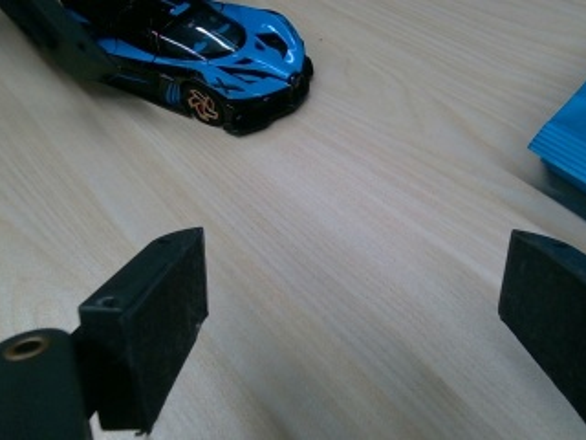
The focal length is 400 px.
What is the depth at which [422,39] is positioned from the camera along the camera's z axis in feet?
0.741

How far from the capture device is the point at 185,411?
11.5 centimetres

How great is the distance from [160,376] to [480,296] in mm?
104

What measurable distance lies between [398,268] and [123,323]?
9.8 cm

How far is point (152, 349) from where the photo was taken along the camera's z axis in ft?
0.233

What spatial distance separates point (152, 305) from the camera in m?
0.070

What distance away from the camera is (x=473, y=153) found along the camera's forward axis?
169mm

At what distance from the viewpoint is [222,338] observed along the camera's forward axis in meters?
0.127

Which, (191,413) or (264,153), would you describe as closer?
(191,413)

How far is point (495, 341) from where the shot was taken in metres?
0.120

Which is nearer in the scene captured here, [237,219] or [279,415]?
[279,415]

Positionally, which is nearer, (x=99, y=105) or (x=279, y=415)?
(x=279, y=415)

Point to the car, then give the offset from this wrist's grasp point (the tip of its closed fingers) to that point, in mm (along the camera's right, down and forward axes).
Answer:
(211, 55), offset (-52, -83, 71)

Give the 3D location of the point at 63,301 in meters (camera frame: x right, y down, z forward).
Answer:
(-0.078, 0.028, 0.138)

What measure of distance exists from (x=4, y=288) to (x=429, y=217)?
0.155m

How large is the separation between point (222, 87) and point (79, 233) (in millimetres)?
83

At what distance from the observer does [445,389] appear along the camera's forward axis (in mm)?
113

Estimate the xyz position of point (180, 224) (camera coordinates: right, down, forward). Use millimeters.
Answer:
(-43, 2, 155)
